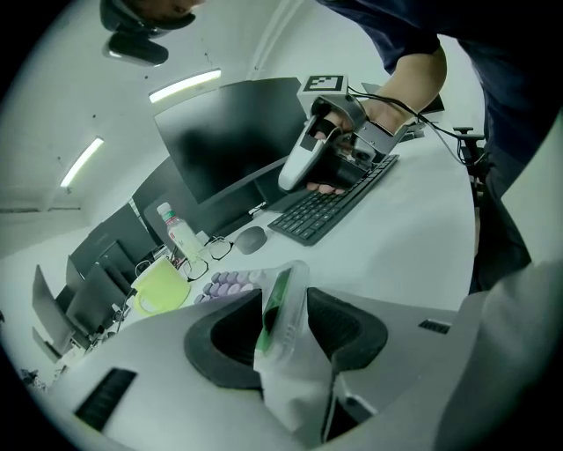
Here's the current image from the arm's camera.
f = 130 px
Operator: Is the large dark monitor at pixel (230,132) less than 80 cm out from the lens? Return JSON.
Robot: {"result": true}
